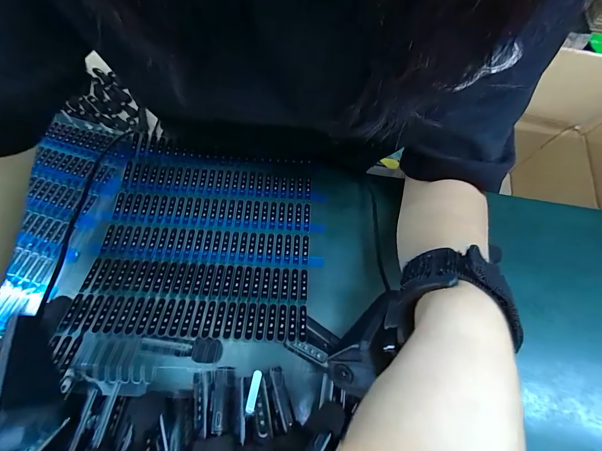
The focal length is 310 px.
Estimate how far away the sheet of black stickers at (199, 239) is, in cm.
30.4
